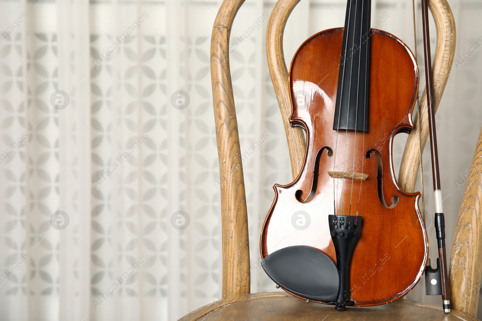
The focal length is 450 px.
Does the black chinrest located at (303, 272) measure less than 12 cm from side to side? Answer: Yes
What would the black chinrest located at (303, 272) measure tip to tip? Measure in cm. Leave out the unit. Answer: 9.1
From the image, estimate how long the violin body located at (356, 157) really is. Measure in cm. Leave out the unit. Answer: 35.3
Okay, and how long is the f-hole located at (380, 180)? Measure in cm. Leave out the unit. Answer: 7.9
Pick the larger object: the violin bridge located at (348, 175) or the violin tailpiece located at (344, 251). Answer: violin tailpiece
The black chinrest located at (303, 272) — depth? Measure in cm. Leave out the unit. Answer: 52.0
